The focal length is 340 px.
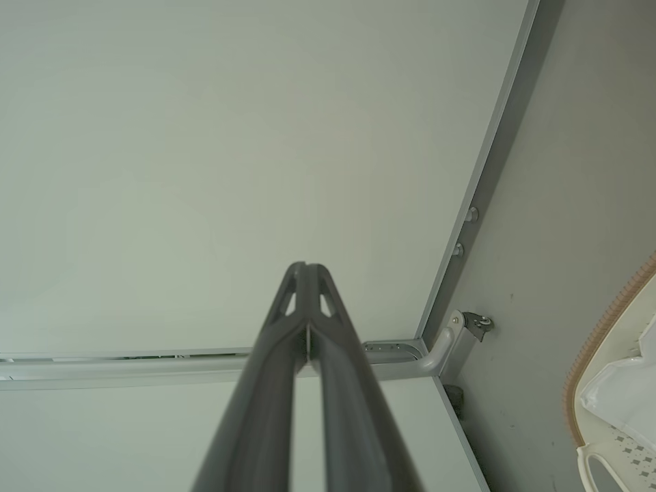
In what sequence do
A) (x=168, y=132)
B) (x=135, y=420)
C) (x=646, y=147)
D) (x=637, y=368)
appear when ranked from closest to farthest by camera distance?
(x=637, y=368) < (x=646, y=147) < (x=168, y=132) < (x=135, y=420)

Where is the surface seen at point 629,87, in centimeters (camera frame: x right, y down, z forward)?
(38.5, -20.2, 44.1)

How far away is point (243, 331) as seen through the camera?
2.642 feet

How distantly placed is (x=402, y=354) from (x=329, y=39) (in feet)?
2.399

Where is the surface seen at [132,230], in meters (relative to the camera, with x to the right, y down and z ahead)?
(-0.377, -0.030, 0.607)

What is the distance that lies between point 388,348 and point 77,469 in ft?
2.356

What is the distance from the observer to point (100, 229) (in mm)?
592

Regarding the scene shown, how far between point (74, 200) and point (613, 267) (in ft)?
2.782

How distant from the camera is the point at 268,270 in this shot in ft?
2.377

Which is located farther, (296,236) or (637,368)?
(296,236)

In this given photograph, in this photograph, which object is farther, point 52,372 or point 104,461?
point 52,372

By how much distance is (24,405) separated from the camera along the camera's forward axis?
23.58 inches

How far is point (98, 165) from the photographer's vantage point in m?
0.530

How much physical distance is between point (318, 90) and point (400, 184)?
0.773 ft

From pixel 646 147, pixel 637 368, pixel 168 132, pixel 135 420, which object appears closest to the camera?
pixel 637 368

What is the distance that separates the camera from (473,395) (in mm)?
793

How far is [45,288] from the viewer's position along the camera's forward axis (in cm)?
62.8

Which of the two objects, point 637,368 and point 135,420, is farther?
point 135,420

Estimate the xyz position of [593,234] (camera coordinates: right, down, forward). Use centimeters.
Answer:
(37.8, -1.7, 50.1)

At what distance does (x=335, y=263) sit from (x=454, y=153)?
319 mm

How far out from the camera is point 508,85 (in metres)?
0.576

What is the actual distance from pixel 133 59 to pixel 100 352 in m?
0.682

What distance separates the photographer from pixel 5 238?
55.9 cm
